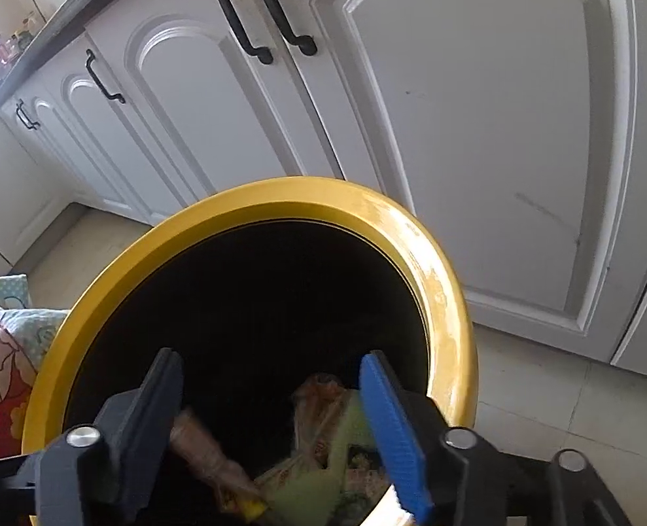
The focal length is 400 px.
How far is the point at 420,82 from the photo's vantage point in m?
0.34

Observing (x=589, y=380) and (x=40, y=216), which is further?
(x=40, y=216)

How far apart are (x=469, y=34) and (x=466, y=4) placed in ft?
0.09

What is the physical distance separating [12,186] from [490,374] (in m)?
1.86

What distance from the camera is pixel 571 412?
0.50 m

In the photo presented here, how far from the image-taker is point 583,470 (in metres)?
0.06

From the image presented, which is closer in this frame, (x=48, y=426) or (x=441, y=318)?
(x=441, y=318)

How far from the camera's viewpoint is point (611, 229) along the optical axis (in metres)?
0.32

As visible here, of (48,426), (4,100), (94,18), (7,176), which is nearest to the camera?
(48,426)

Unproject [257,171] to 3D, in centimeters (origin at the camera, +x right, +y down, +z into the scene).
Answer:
(-10.0, -14.1, 60.4)

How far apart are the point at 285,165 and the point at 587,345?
1.650 feet

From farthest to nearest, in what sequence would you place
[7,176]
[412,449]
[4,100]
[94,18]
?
[7,176], [4,100], [94,18], [412,449]

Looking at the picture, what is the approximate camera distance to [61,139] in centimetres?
100.5

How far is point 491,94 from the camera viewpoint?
30.5cm

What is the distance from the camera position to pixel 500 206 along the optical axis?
1.306 feet

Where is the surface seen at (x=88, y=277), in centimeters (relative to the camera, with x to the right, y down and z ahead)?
(-83.9, 5.5, 126.8)

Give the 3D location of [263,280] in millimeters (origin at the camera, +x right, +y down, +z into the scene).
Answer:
(-46, 13, 304)

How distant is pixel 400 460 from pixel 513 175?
34.8 cm

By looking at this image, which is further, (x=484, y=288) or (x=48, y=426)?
(x=484, y=288)

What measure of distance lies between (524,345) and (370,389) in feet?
1.97

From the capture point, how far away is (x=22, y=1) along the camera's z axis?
136.4 cm

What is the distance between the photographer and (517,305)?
0.51 metres

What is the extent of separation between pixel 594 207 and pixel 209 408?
41.2 cm
